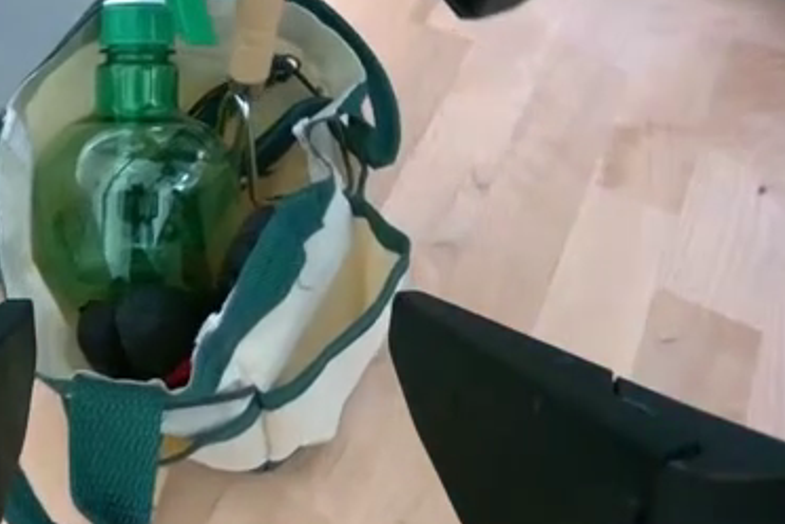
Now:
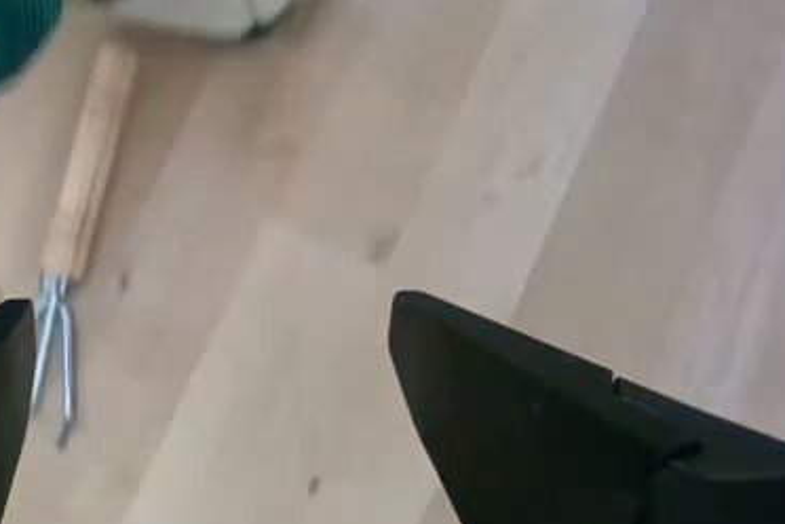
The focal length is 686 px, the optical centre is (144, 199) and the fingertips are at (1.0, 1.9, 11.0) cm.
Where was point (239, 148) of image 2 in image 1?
out of view
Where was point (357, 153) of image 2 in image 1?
out of view
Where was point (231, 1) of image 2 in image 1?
[254, 455]
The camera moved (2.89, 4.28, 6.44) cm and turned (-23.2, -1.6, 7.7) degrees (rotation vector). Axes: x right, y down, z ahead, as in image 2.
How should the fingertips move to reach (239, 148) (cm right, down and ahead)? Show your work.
Match in image 1: out of view, so can't triangulate
Estimated depth ~ 26.4 cm
Right of the camera = (x - centre x) * depth / focal length = (239 - 144) * 26.4 / 686 = 3.7 cm
Down from the camera = (y - centre y) * depth / focal length = (148 - 199) * 26.4 / 686 = -2.0 cm
Offset = (right, down, depth) - fingertips = (3.7, -2.0, 26.4) - (1.0, 1.9, 11.0) = (2.7, -3.9, 15.4) cm
If I closed now, would that point be between the fingertips? no
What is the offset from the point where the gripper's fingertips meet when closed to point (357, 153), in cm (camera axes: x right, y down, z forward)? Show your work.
Match in image 1: out of view, so can't triangulate
Estimated depth ~ 25.7 cm
Right of the camera = (x - centre x) * depth / focal length = (357 - 144) * 25.7 / 686 = 8.0 cm
Down from the camera = (y - centre y) * depth / focal length = (153 - 199) * 25.7 / 686 = -1.7 cm
Offset = (right, down, depth) - fingertips = (8.0, -1.7, 25.7) - (1.0, 1.9, 11.0) = (7.0, -3.6, 14.7) cm
If I closed now, would that point be between the fingertips? no
